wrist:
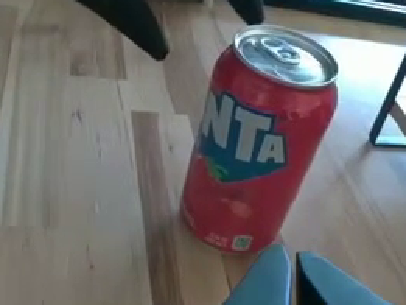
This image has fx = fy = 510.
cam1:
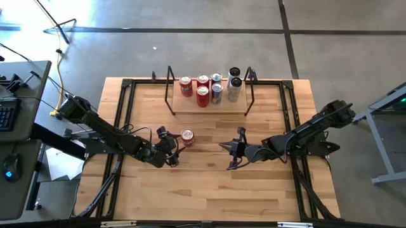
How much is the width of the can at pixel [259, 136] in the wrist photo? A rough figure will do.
About 0.06 m.
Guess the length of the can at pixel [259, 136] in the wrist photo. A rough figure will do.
About 0.13 m.
